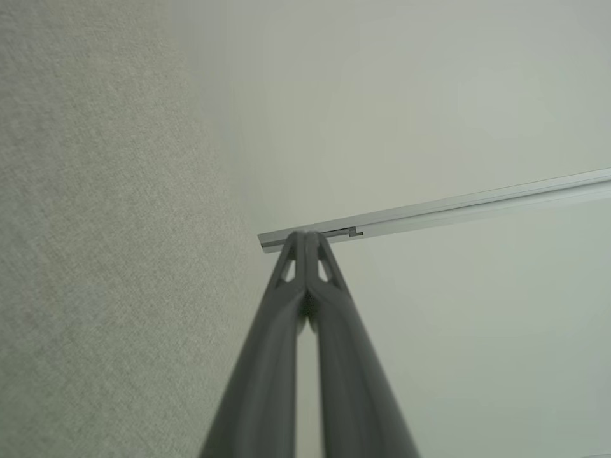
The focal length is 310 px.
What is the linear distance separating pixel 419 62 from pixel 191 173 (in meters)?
0.51

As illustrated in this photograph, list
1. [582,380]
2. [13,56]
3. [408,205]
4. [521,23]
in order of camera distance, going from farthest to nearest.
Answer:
1. [582,380]
2. [408,205]
3. [521,23]
4. [13,56]

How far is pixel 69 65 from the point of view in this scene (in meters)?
0.19

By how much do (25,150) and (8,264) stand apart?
0.190 feet

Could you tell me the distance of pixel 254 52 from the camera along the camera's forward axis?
1.988 ft

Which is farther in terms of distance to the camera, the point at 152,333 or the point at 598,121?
the point at 598,121

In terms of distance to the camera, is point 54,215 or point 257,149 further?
point 257,149

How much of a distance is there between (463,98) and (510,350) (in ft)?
2.48

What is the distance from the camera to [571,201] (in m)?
0.69

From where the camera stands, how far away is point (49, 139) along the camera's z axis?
16.8 centimetres

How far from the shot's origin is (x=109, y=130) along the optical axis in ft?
0.69

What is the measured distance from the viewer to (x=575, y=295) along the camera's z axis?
0.80 meters

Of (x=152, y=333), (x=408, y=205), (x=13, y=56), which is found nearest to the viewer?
(x=13, y=56)

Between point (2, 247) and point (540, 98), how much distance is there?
0.81 metres

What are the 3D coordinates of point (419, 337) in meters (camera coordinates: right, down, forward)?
(0.342, 0.322, 0.928)

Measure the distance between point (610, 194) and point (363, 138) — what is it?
583mm

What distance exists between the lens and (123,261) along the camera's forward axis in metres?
0.20

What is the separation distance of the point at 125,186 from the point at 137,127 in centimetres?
5.5

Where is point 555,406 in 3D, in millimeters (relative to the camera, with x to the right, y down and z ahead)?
(746, 531, 896)

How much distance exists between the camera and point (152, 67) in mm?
281

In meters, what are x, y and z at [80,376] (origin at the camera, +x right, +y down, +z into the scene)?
(-0.115, 0.075, 0.161)

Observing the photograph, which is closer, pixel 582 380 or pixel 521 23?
pixel 521 23

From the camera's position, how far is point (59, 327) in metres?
0.16
